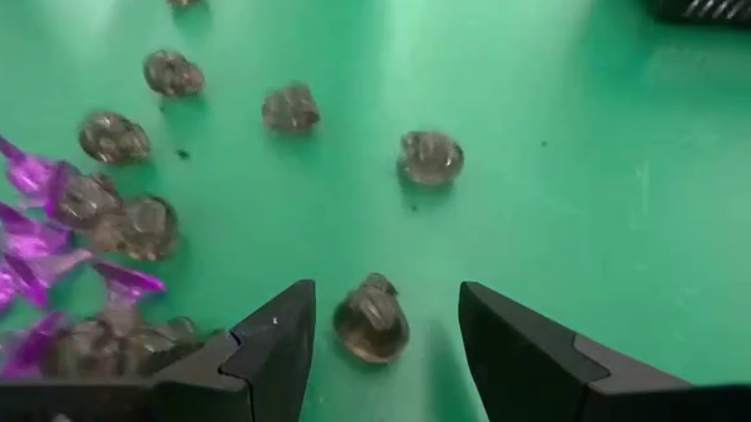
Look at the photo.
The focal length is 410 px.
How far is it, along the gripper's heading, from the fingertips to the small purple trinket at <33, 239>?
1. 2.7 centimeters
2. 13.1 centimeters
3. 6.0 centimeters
1.
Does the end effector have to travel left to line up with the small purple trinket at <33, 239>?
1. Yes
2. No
1.
